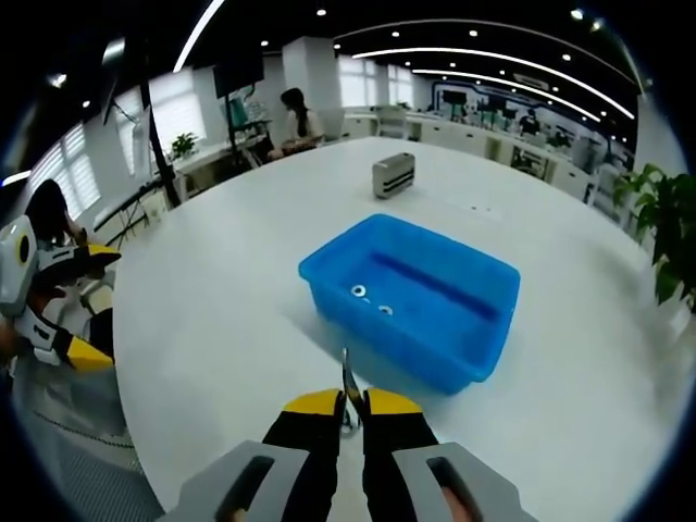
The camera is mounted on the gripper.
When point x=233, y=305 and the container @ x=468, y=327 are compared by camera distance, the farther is point x=233, y=305.
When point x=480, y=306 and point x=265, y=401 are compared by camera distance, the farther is point x=480, y=306.
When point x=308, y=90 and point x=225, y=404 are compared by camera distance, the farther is point x=308, y=90.
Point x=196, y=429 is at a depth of 5.1 inches.
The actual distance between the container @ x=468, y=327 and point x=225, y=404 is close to 8.8 inches.
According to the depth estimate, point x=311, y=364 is 7.0 inches from the camera.
